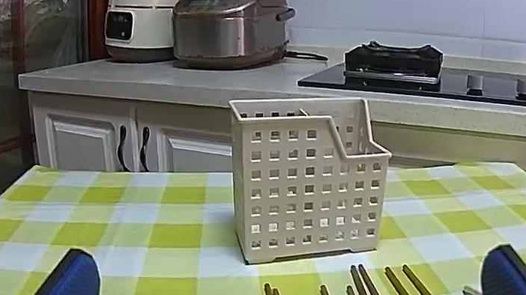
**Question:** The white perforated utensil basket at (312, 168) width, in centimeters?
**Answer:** 14.8 centimeters

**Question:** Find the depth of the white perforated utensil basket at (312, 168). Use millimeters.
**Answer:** 431 millimeters

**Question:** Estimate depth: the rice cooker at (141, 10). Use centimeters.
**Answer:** 123.8 centimeters

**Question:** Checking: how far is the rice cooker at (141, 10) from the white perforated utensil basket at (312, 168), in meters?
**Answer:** 0.991 meters

